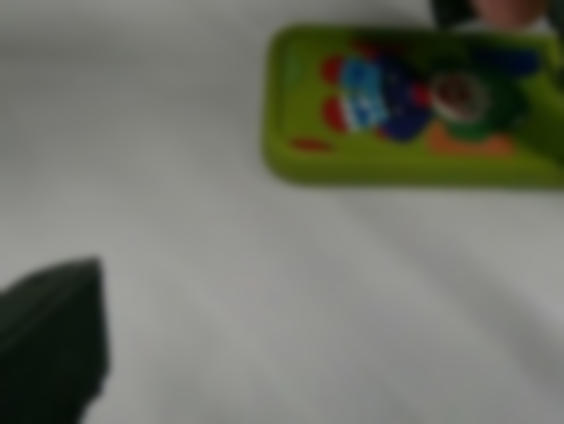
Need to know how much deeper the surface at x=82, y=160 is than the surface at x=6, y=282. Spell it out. one inch
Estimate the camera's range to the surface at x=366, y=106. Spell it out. seven inches
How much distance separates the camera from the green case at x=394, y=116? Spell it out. seven inches
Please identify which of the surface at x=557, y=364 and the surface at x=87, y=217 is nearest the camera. the surface at x=557, y=364
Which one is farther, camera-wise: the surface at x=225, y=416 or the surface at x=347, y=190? the surface at x=347, y=190
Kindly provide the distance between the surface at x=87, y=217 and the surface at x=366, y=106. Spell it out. four inches
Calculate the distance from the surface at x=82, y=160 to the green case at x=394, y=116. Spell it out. four inches
